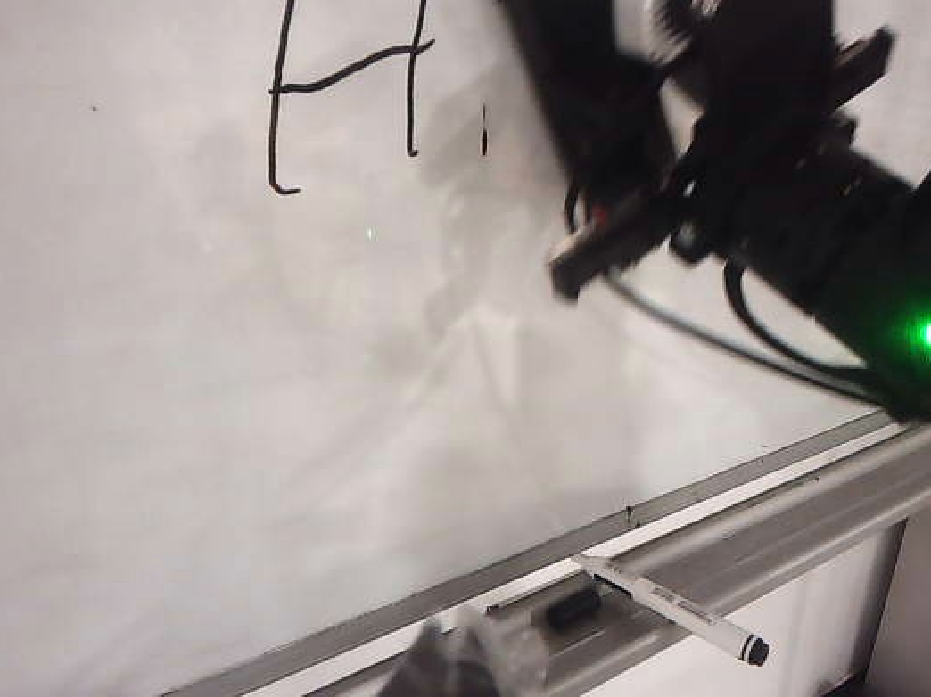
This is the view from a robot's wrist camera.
<question>Measure how far the black magnetic whiteboard eraser near (559, 32) is from the gripper's fingertips. Use cm. Number only.</question>
<answer>29.5</answer>
<question>How far must the arm move sideways so the gripper is aligned with the glossy whiteboard near (152, 416) (cm)? Number only. Count right as positive.</question>
<answer>-14.2</answer>
<question>Distance the end effector must still advance to come level with the glossy whiteboard near (152, 416) (cm)? Number only.</question>
<answer>20.4</answer>
<question>Report the distance the small black cap near (569, 610) lies ahead of the fingertips along the gripper's heading. Use cm. Number only.</question>
<answer>27.9</answer>
<question>Give the horizontal offset in the image from the fingertips to the small black cap near (569, 610). Use cm. Number only. Positive means right.</question>
<answer>3.5</answer>
